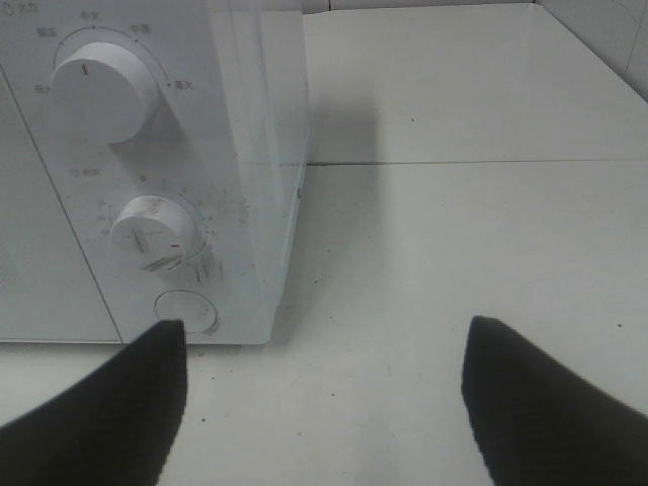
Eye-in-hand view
From the viewpoint of this photo, point column 60, row 390 is 309 millimetres away.
Measured from the camera, point column 484, row 228 is 427 millimetres away.
The camera is separated from point column 242, row 51 by 241 millimetres.
When point column 600, row 330 and point column 436, row 163 are compared by distance to the camera, the closer is point column 600, row 330.
Point column 423, row 186 lies at roughly 484 millimetres from the camera.
The depth of point column 67, row 159 is 237 millimetres.
The estimated distance from point column 600, row 330 to point column 67, row 159 is 330 millimetres.
